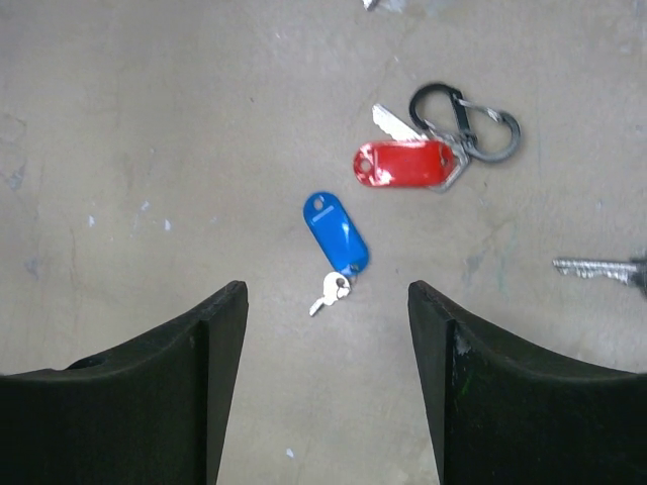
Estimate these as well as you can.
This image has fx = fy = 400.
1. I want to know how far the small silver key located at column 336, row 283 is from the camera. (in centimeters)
21.8 cm
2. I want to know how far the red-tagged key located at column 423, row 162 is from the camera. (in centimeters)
18.6 cm
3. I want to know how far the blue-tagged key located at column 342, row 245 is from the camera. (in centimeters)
20.9 cm
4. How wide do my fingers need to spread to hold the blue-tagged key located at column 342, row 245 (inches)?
0.8 in
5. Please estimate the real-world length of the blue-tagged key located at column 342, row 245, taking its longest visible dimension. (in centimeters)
4.8 cm
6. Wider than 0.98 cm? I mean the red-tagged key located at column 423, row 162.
yes
